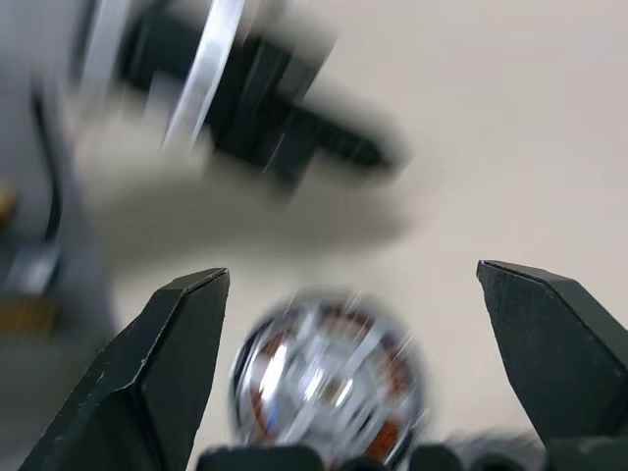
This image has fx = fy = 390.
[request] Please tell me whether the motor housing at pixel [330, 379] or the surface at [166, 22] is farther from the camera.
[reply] the motor housing at pixel [330, 379]
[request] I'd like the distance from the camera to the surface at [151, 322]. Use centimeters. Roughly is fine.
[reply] 7 centimeters
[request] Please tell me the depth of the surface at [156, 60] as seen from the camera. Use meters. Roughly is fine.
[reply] 0.13 meters
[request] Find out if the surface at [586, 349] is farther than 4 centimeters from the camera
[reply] yep
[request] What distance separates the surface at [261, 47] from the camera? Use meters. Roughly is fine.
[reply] 0.14 meters
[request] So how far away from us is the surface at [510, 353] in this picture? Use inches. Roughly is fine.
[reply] 3 inches
